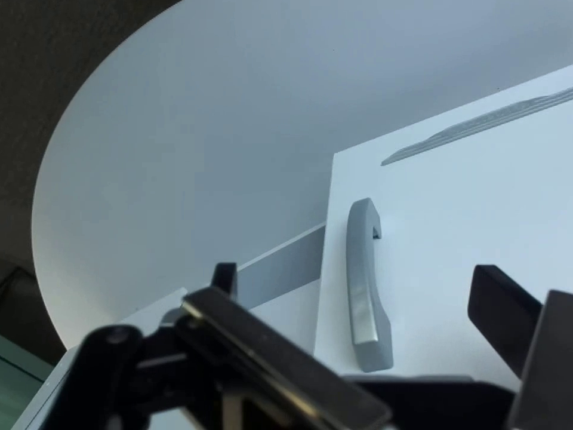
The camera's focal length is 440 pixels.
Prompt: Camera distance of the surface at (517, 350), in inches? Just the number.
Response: 5.3

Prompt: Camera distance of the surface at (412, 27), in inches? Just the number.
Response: 16.2

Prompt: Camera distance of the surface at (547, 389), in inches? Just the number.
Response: 3.3

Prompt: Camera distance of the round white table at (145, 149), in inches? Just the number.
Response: 20.1

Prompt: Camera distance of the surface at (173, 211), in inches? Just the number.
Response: 21.6

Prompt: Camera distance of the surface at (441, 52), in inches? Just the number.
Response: 16.4

